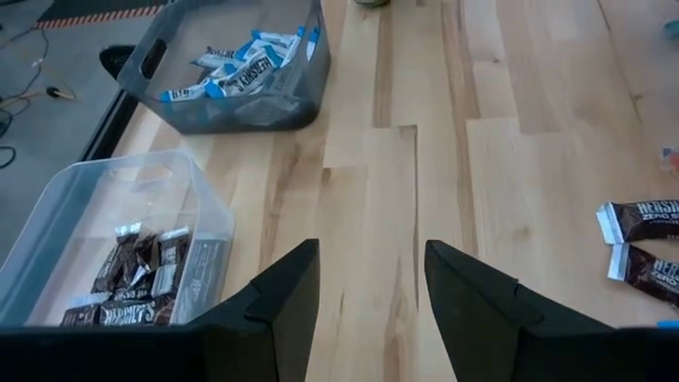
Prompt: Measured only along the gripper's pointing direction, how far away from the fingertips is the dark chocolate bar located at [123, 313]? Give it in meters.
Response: 0.117 meters

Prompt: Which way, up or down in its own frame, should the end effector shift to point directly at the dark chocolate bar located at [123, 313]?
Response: Down

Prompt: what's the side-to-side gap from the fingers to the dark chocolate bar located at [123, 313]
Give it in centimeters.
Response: Left 17.8 centimeters

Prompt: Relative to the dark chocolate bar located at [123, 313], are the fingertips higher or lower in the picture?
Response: Higher

